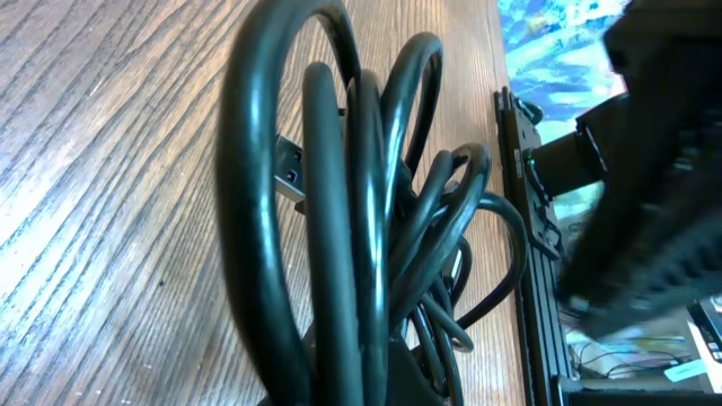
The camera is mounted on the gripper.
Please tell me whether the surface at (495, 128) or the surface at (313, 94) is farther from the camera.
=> The surface at (495, 128)
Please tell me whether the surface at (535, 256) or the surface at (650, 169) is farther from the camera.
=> The surface at (535, 256)
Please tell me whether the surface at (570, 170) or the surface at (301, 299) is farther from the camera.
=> The surface at (570, 170)
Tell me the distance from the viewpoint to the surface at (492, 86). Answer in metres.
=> 0.535 m
